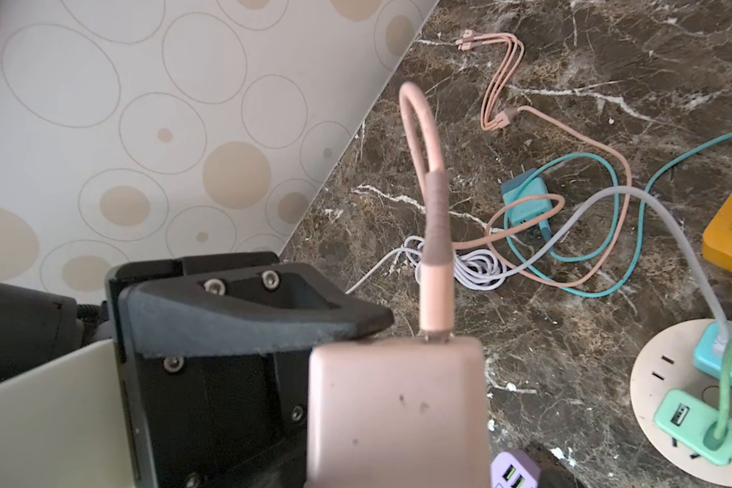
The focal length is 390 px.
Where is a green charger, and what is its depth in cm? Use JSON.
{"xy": [686, 418], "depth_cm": 22.7}
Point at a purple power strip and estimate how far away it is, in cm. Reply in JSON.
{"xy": [513, 471], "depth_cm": 31.7}
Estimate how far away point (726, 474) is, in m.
0.24
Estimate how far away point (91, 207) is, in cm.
52.6
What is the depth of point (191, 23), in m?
0.49
